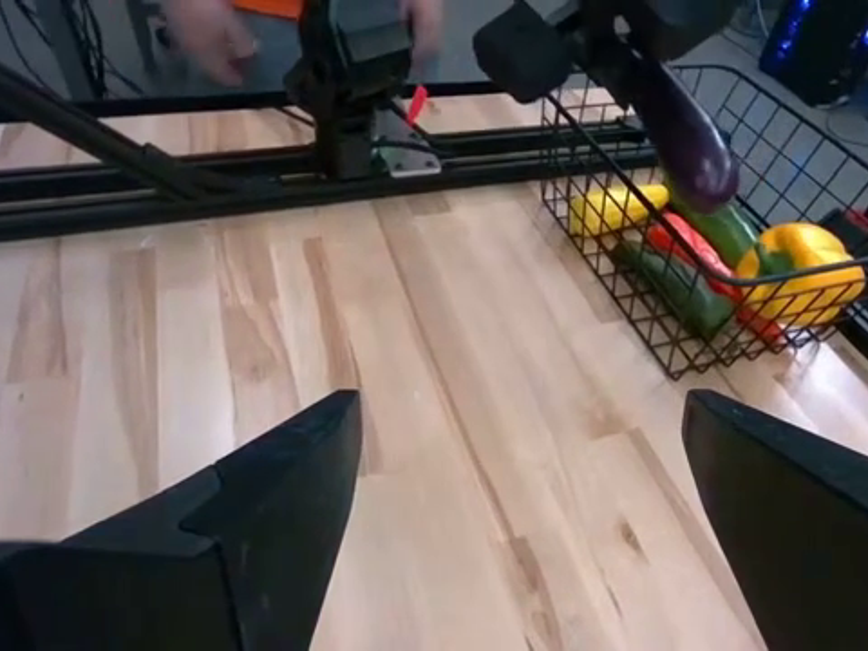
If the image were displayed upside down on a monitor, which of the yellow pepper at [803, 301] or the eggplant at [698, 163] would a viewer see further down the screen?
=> the eggplant
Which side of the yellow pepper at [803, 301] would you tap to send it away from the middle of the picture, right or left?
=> left
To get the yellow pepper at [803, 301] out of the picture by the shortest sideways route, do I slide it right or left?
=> right
